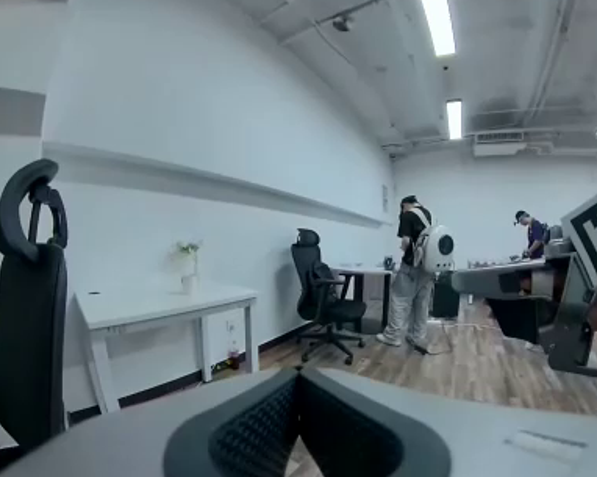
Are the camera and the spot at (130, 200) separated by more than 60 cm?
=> yep
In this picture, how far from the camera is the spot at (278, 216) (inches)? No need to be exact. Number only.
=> 89
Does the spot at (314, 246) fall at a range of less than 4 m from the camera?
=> yep
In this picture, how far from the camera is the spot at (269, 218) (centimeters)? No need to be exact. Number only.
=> 217
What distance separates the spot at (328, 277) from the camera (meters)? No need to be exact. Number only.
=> 2.15
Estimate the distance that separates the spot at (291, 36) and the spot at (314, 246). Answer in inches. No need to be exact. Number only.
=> 85
